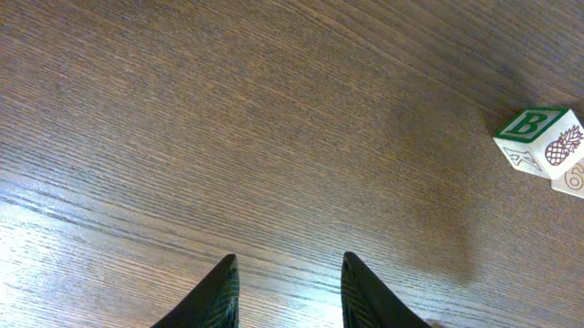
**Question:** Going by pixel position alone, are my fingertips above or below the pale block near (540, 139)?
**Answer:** below

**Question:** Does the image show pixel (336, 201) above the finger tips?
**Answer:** yes

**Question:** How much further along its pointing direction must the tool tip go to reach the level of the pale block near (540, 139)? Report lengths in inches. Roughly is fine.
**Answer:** 3 in

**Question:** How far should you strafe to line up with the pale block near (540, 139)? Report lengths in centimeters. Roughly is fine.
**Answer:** right: 14 cm

